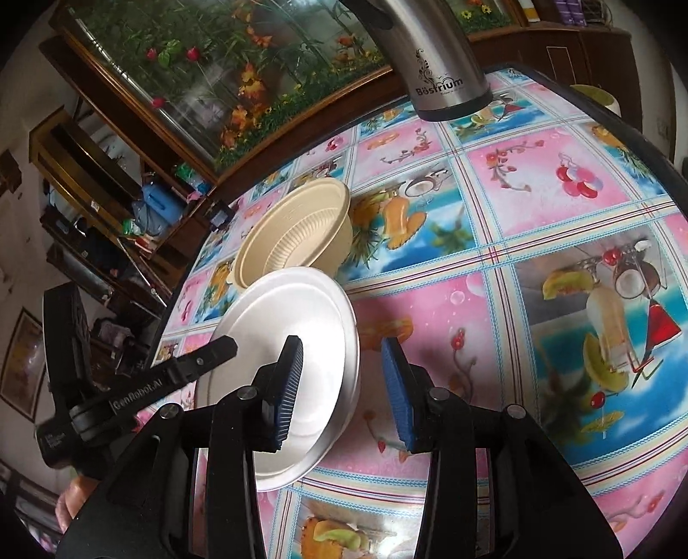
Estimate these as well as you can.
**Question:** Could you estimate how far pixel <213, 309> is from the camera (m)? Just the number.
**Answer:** 0.355

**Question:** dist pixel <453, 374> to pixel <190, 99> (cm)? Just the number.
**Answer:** 155.3

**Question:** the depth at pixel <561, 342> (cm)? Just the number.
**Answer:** 10.3

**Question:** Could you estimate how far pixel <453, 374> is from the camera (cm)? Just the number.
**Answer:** 13.3

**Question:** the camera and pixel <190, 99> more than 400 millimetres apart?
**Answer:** yes

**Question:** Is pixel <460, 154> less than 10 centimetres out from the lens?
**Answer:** no

